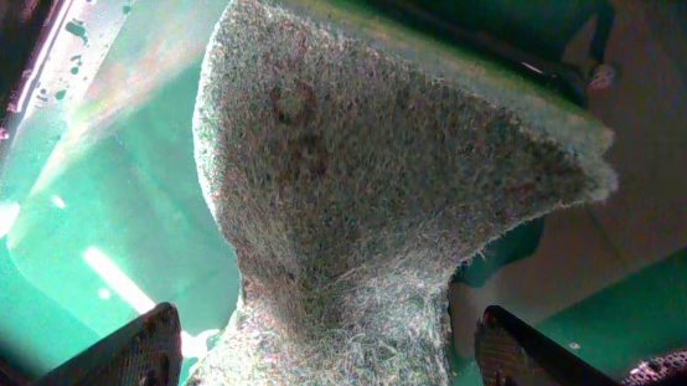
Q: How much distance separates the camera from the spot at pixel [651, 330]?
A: Approximately 4 inches.
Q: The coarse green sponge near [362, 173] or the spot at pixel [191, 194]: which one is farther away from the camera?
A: The spot at pixel [191, 194].
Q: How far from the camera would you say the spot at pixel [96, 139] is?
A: Approximately 4 inches.
